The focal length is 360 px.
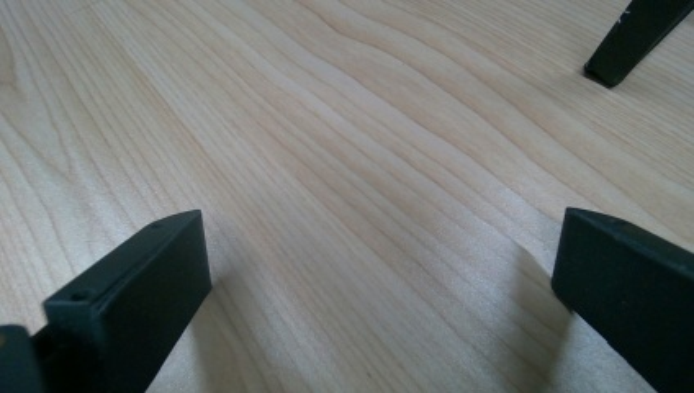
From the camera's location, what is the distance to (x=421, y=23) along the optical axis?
0.554 feet

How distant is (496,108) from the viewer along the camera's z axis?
0.144 meters

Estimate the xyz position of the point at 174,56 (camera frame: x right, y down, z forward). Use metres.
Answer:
(-0.075, -0.061, 0.154)

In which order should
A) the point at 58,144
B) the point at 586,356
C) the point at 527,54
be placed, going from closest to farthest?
the point at 586,356 → the point at 58,144 → the point at 527,54

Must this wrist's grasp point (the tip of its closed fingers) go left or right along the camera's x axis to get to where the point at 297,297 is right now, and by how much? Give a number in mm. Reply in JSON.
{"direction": "left", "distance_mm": 24}

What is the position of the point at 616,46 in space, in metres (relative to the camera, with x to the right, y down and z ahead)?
(0.106, -0.059, 0.139)

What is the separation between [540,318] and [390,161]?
0.070 meters

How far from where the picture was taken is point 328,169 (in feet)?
0.423

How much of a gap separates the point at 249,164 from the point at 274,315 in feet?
0.179

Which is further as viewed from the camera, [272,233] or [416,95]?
[416,95]

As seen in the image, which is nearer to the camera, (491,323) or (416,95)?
(491,323)

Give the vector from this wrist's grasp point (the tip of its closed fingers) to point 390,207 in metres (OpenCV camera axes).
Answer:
(0.006, -0.003, 0.010)

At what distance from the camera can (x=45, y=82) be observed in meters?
0.146

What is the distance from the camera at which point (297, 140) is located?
0.135 metres

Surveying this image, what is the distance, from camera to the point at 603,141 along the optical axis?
0.138 m

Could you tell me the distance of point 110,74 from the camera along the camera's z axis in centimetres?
14.9

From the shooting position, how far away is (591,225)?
7.7 cm

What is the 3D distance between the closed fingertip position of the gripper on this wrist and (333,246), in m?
0.017

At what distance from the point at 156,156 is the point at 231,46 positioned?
0.062 meters

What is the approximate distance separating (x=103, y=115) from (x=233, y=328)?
0.100 m

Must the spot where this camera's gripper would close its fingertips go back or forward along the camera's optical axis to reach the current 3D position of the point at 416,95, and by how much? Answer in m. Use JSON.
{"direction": "forward", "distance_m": 0.034}

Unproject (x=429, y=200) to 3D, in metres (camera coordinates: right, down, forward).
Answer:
(0.029, 0.002, 0.124)

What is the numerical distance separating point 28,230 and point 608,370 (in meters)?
0.176

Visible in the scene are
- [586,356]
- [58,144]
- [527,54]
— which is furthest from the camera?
[527,54]

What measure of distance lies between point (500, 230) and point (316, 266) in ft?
0.204

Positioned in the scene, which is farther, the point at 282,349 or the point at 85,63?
the point at 85,63

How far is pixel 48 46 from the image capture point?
15.6cm
